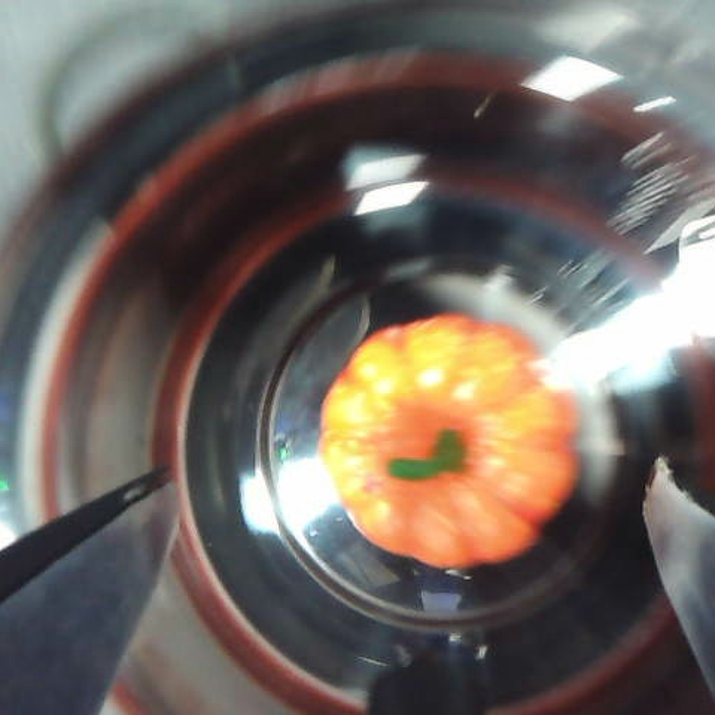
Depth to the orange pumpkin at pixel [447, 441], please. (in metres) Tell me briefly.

Along the camera's viewing axis, the orange pumpkin at pixel [447, 441] is 0.186 metres out.

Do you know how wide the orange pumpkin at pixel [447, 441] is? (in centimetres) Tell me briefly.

The orange pumpkin at pixel [447, 441] measures 7.1 centimetres across.

